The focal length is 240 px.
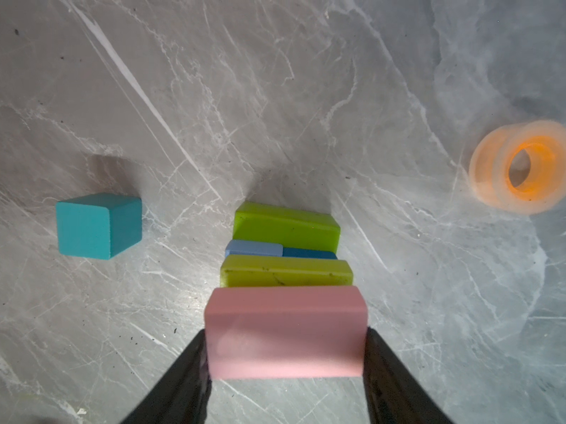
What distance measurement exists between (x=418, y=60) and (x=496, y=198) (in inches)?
3.66

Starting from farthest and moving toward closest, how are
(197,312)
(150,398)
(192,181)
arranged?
(197,312) → (192,181) → (150,398)

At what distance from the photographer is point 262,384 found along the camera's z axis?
193 mm

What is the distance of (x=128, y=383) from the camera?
7.69 inches

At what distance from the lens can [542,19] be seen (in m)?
0.136

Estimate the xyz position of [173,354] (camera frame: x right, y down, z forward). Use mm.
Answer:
(-84, 103, 189)

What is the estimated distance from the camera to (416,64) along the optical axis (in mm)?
142

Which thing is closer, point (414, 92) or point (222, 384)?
point (414, 92)

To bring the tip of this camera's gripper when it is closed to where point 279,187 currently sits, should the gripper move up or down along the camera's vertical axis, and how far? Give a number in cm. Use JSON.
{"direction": "up", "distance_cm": 6.3}

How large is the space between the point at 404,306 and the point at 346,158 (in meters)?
0.112

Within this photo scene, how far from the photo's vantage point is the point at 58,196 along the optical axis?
165 millimetres

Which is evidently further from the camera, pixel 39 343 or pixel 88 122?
pixel 39 343

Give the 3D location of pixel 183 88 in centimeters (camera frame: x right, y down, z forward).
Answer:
(-6.2, -7.3, 14.8)

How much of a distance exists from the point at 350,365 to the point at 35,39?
239mm

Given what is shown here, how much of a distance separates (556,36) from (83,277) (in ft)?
1.128

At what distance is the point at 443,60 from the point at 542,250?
0.143 metres

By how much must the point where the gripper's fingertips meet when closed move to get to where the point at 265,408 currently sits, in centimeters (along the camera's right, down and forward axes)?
(-1.5, 10.2, 10.2)

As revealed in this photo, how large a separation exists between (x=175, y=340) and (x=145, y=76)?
0.175m

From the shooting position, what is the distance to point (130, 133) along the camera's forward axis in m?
0.155

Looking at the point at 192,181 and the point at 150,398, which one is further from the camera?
the point at 192,181

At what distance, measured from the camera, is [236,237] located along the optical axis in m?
0.136

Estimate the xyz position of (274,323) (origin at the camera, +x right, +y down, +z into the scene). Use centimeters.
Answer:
(-0.3, 3.7, 8.7)

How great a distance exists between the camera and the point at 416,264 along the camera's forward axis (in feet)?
0.555

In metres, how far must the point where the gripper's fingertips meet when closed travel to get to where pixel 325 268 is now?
0.034

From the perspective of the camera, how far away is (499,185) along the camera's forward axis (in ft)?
0.455

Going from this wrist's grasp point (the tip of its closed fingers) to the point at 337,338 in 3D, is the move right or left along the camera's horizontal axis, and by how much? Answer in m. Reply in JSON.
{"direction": "right", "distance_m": 0.019}

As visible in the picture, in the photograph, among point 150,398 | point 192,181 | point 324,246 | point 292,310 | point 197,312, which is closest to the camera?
point 150,398
